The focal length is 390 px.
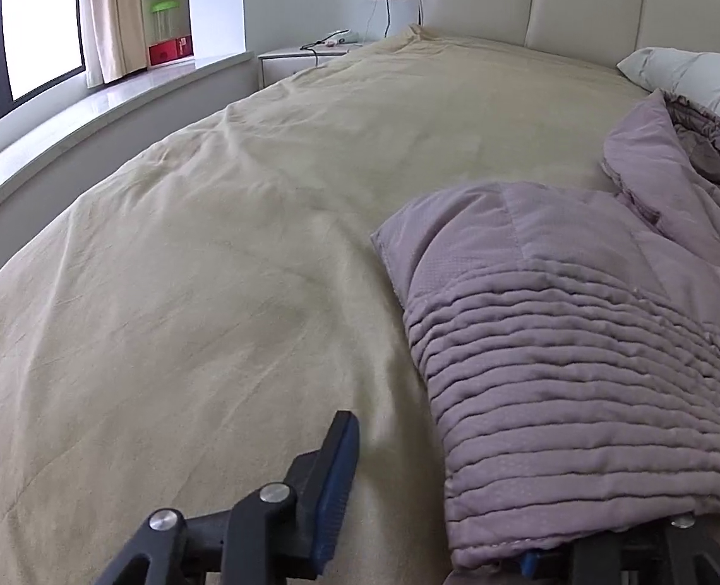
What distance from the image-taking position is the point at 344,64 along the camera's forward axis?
71.1cm

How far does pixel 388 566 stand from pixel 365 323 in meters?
0.097

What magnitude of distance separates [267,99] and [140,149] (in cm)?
76.5

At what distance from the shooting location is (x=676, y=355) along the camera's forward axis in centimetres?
8.0

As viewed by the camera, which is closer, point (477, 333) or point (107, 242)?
point (477, 333)

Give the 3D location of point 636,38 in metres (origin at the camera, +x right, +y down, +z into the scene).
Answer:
(0.949, -0.974, 0.917)

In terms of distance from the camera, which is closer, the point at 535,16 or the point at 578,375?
the point at 578,375

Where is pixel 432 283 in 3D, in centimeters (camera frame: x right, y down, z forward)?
(2.4, -0.3, 12.9)

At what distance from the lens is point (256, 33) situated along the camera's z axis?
1.346 meters

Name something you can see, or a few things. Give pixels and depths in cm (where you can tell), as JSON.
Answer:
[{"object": "mauve padded coat", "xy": [669, 274]}, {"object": "nightstand", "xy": [303, 56], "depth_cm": 130.3}, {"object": "beige bed", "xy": [196, 293], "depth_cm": 18.4}, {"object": "window ledge", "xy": [38, 135]}]

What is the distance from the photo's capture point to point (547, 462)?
0.217 ft

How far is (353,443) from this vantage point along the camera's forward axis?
10.3 centimetres

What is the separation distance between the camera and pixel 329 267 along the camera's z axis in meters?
0.192

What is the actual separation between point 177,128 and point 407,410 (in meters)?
1.333

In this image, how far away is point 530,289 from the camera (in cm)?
10.1

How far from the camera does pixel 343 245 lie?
0.206 m

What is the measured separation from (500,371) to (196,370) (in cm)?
11.8

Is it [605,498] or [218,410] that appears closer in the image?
[605,498]
